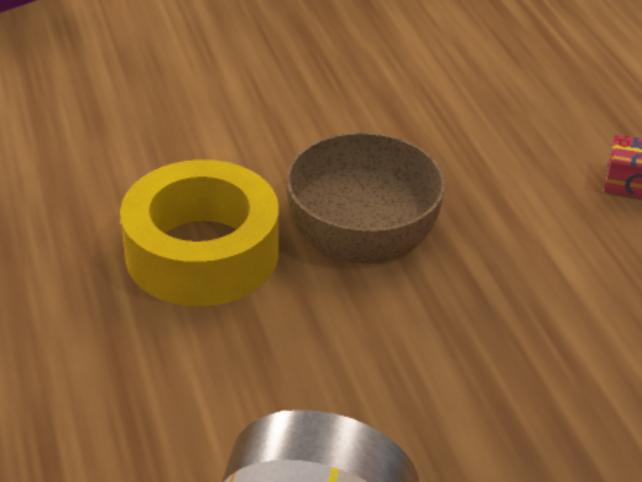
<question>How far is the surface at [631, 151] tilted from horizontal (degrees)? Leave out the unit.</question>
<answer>0</answer>
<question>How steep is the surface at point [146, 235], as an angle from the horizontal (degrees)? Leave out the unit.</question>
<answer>0</answer>
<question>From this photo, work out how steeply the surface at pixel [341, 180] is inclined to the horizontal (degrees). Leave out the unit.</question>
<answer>0</answer>
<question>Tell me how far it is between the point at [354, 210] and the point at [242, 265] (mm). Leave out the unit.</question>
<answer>53</answer>
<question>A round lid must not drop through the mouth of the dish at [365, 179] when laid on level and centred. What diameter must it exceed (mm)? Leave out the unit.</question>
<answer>49</answer>
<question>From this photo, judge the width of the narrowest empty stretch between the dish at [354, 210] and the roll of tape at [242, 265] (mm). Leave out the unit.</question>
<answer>5</answer>
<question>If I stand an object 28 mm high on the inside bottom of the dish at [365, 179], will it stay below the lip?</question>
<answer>No.</answer>
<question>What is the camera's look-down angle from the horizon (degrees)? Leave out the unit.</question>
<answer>41</answer>
